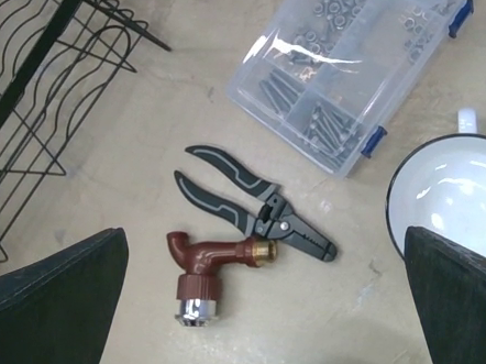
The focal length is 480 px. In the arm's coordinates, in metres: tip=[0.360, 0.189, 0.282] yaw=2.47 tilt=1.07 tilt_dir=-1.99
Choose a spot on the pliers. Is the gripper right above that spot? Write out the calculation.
Pliers: at (278, 224)
Going straight down, the gripper lands at: (398, 242)
Error right in the picture ~ -0.101 m
Error up in the picture ~ 0.017 m
Picture right, in the arm's axes = (cos(yaw), sin(yaw)) = (cos(2.47), sin(2.47)) = (-0.783, 0.622)
Picture up, in the arm's axes = (-sin(yaw), cos(yaw)) = (-0.622, -0.783)
Move = error right * picture right + error up * picture up = -0.101 * (-0.783, 0.622) + 0.017 * (-0.622, -0.783) = (0.069, -0.076) m
New position = tip + move = (0.360, 0.189) + (0.069, -0.076) = (0.429, 0.113) m
Length of the move = sqrt(0.069**2 + (-0.076)**2) = 0.103 m
Lined up (within 0.02 m)? 0.103 >= 0.02, so no
